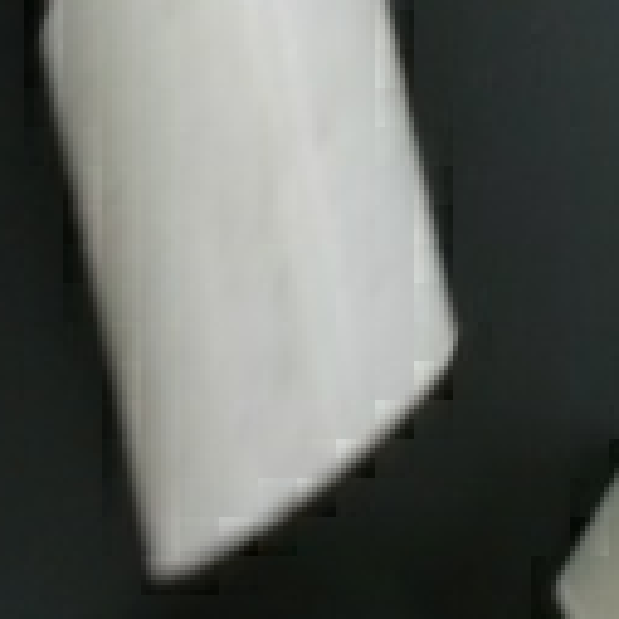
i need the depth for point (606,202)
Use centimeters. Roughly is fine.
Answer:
Roughly 13 centimeters.
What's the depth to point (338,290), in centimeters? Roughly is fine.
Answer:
Around 9 centimeters.
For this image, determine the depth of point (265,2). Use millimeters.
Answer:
86 millimeters.
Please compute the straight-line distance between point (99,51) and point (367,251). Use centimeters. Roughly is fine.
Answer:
That's roughly 3 centimeters.
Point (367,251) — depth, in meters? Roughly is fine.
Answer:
0.09 meters or so.
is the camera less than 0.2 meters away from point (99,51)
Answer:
yep
